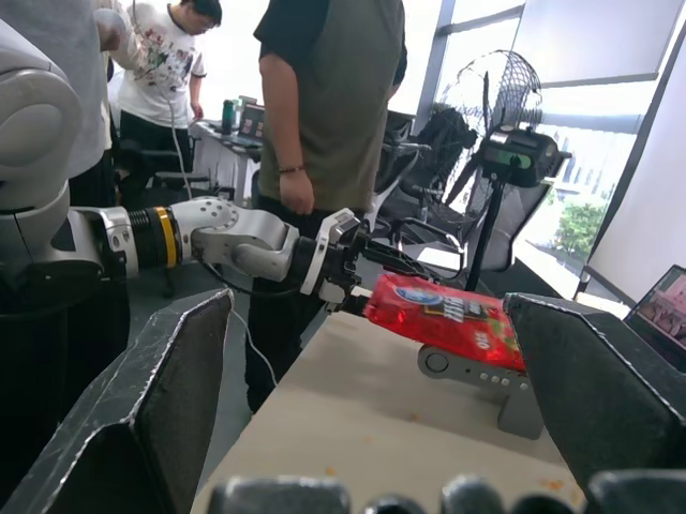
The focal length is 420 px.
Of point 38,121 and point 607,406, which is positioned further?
point 38,121

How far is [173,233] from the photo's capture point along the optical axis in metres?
0.405

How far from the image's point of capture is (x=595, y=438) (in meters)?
0.071

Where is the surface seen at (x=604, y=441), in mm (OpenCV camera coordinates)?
(44, 31, 69)

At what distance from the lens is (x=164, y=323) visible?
7.5 cm

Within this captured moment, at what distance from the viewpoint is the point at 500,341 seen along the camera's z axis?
0.437m

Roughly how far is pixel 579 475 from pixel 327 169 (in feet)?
3.064

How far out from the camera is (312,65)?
939 millimetres

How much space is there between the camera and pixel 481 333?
441 millimetres

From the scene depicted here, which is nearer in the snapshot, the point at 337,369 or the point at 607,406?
the point at 607,406

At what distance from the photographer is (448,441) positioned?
409mm

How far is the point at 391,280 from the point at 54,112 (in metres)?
0.366

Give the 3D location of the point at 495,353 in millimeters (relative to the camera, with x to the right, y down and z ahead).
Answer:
(159, 97, 424)

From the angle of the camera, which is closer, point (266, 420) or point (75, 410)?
point (75, 410)

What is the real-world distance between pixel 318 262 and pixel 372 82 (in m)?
0.661

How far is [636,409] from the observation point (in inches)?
2.50

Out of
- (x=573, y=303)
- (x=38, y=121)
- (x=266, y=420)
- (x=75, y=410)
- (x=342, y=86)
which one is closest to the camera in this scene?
(x=75, y=410)

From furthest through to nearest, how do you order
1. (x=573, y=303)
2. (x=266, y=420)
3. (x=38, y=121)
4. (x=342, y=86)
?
(x=342, y=86) > (x=266, y=420) > (x=38, y=121) > (x=573, y=303)

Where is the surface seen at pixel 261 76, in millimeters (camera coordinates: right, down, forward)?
(-170, -401, 927)

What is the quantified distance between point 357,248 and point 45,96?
31.8cm

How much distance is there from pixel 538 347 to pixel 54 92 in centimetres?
27.8

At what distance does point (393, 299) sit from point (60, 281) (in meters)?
0.310

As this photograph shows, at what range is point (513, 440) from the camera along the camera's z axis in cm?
42.8
